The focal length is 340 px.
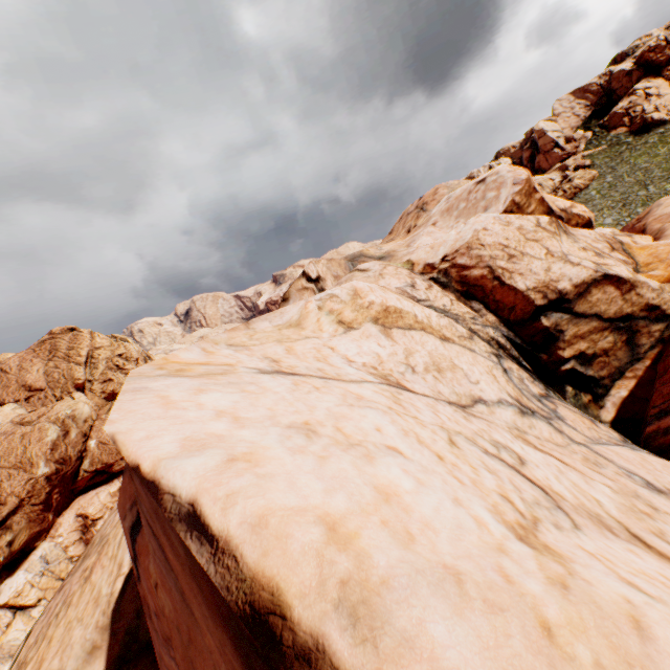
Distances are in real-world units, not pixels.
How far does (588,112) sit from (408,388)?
91701mm

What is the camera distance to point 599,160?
59.7 m

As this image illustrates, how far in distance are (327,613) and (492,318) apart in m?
13.0

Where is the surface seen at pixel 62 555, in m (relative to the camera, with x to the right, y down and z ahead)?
(-35.67, 28.82, 43.81)

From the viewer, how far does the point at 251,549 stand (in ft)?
7.04

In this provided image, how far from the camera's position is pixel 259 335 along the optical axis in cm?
739

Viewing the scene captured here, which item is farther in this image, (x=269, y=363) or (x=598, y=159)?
(x=598, y=159)

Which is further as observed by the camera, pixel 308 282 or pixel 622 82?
pixel 622 82

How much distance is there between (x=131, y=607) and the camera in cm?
846

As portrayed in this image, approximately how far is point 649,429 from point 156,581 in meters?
12.7

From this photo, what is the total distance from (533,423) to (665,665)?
21.4 feet

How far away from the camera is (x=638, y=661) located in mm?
2240

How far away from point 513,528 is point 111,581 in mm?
11190

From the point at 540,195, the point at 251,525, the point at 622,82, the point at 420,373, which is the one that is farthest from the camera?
the point at 622,82

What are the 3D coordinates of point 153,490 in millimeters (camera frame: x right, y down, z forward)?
(-1369, 1172, 2525)

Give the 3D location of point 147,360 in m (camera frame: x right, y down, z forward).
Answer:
(-34.46, 4.70, 61.44)

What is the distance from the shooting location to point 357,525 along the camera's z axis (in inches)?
93.4

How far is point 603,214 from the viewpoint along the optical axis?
50.5 metres

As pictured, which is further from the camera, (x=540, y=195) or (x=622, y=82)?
(x=622, y=82)

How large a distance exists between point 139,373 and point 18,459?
53.1 meters

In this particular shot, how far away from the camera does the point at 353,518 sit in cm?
241

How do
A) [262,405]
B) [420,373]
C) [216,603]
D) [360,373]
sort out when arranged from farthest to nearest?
[420,373] → [360,373] → [262,405] → [216,603]

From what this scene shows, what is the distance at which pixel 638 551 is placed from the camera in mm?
4086
